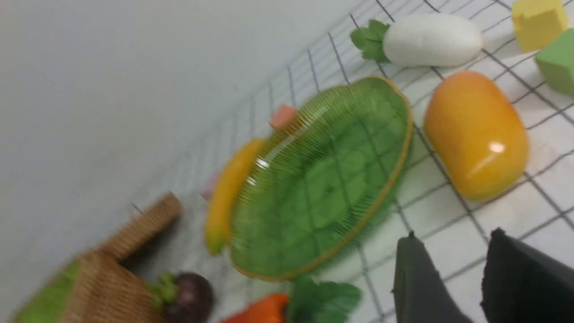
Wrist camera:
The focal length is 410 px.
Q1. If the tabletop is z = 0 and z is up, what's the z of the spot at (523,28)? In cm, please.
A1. 2.1 cm

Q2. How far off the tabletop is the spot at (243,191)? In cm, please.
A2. 3.2 cm

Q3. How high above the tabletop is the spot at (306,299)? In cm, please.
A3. 3.2 cm

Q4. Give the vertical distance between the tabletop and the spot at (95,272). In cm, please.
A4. 10.8 cm

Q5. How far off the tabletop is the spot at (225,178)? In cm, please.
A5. 3.0 cm

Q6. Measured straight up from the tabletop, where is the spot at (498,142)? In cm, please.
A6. 4.1 cm

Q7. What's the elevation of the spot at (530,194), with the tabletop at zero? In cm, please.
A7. 0.0 cm

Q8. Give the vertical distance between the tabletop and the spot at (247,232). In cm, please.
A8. 2.0 cm

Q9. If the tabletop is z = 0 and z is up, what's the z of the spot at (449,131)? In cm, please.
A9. 4.8 cm

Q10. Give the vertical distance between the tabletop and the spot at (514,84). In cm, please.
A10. 0.0 cm

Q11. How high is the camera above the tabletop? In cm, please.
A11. 25.6 cm

